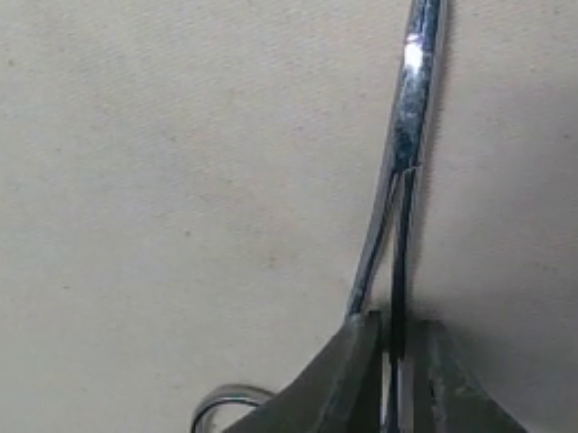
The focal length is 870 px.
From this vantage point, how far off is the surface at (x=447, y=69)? Its depth is about 12.5 centimeters.
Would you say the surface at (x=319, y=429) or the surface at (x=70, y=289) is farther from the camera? The surface at (x=70, y=289) sits farther back.
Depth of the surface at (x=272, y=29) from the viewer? Maybe 13.1 centimeters.
